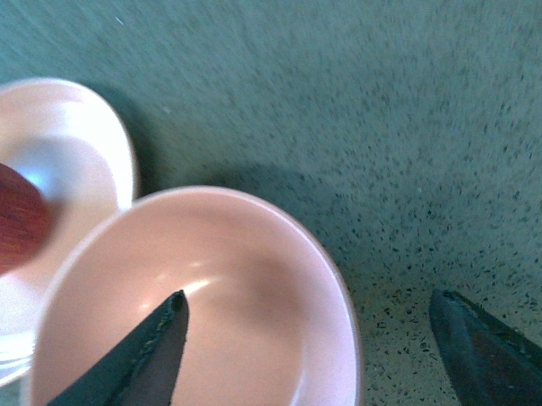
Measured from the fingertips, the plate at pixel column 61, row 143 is 9.3 in away.
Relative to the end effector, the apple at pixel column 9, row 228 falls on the left.
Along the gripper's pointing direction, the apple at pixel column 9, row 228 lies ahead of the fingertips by 3.9 in.
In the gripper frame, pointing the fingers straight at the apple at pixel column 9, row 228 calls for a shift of 6.2 in to the left and 1.5 in down.
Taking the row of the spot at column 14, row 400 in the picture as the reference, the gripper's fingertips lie above it.
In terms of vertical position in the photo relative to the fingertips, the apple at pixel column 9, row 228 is further up.
